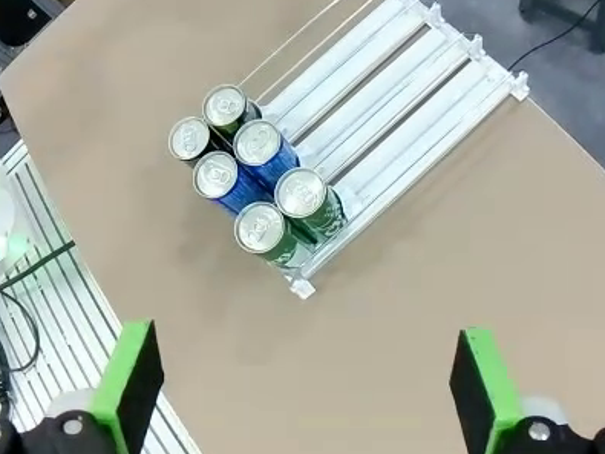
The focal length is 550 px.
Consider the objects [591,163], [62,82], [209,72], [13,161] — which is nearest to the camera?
[591,163]

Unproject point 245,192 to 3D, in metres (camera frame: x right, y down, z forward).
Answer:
(-0.060, -0.036, 0.586)

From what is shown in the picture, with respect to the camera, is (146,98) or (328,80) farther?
(146,98)

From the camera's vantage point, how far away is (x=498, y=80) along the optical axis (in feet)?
2.127

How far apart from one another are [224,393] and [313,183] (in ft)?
0.972

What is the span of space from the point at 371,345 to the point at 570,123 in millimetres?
1215

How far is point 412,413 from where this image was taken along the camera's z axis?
594 mm

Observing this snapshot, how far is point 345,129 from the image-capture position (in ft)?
2.255

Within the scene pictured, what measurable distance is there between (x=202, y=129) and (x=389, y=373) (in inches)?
13.68

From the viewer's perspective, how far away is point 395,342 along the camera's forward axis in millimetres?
618

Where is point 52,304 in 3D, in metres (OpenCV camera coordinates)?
(-0.442, 0.143, 0.908)

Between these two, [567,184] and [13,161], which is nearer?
[567,184]

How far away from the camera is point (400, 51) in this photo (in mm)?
697

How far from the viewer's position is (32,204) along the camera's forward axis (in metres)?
0.978

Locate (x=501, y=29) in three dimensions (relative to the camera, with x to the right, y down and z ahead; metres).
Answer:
(0.642, -0.621, 1.609)

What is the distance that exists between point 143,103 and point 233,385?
432 mm

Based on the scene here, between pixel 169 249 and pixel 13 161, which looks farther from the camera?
pixel 13 161

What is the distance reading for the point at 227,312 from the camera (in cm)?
68.0

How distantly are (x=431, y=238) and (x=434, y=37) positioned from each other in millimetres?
269

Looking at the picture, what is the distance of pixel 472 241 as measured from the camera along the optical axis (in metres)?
0.620

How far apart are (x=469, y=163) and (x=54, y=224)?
28.85 inches

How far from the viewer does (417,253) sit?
63.5 centimetres

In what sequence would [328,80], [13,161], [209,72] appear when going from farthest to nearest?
1. [13,161]
2. [209,72]
3. [328,80]
